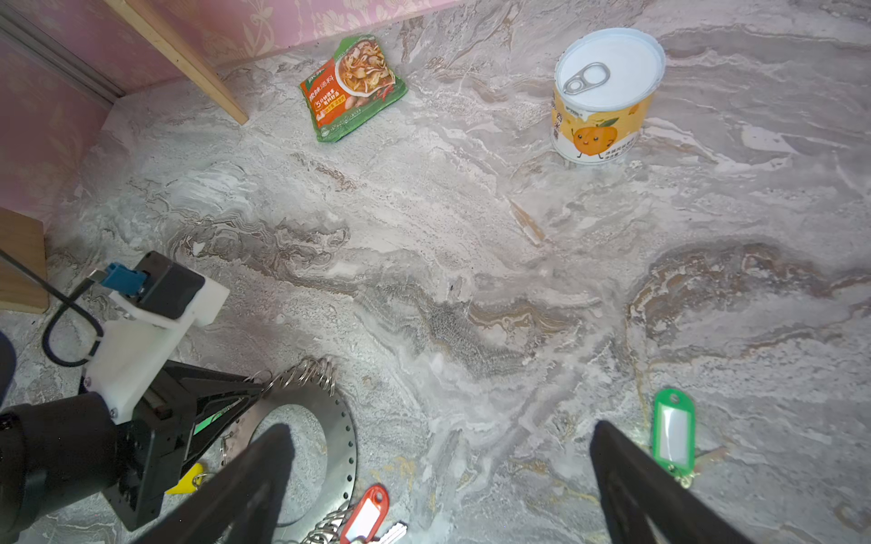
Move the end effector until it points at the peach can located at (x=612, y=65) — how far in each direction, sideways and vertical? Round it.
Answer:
14cm to the right and 11cm up
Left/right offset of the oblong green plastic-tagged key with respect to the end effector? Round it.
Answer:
15cm to the right
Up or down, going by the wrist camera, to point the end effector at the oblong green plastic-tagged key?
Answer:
Down
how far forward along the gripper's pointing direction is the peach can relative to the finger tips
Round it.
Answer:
About 21cm
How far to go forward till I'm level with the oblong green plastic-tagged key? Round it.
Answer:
About 6cm
